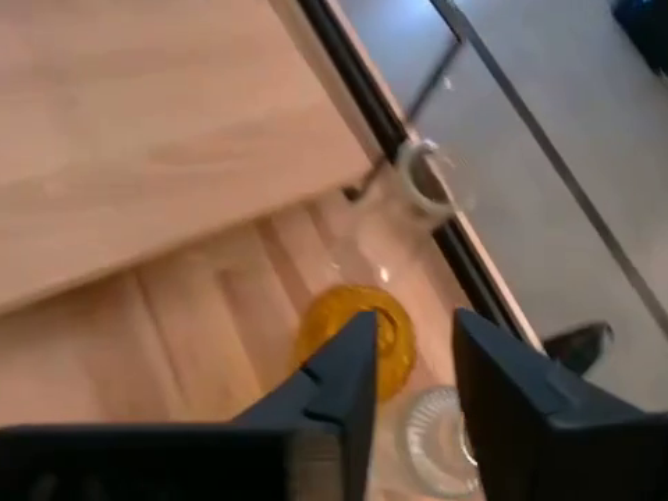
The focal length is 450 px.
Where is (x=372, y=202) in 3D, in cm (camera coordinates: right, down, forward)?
(3.5, -4.2, 39.6)

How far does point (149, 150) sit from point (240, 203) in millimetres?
68

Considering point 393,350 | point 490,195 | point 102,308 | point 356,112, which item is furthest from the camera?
point 490,195

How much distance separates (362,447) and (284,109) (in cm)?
31.5

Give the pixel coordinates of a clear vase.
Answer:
[429,434]

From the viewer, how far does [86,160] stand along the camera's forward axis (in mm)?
297

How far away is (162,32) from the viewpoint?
352mm

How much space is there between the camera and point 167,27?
1.169 ft

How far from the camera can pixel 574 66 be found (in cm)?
201.0

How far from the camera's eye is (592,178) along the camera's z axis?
5.746 feet

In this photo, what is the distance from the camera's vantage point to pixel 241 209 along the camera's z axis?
1.015 feet

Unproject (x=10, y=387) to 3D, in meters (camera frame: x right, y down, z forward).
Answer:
(-0.188, 0.080, 0.279)

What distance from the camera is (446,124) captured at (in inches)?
65.13

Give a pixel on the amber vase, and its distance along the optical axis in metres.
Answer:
(395, 354), 0.247 metres

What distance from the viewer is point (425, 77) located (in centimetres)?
172.2

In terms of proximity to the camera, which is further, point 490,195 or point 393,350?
point 490,195

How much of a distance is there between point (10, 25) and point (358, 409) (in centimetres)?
38.1

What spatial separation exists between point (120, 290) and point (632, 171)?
2124mm

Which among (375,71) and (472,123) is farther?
(472,123)
